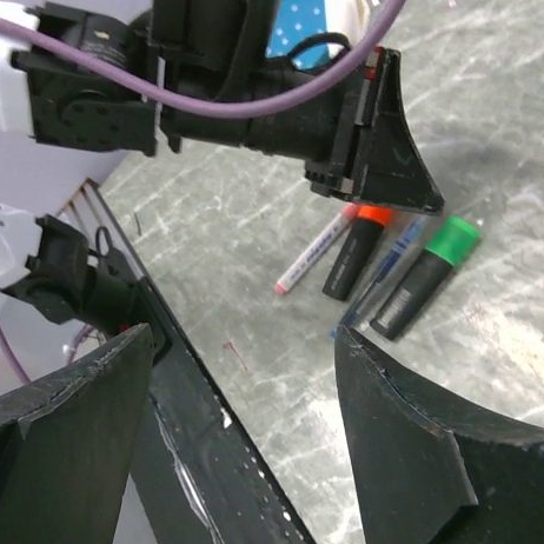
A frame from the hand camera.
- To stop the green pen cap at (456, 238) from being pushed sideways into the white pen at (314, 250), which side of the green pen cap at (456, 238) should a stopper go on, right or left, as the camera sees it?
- left
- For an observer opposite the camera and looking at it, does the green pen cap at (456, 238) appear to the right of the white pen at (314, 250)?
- no
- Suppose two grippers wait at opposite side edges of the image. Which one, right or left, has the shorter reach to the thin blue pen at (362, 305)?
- right
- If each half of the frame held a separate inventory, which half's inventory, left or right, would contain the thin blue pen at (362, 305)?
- right
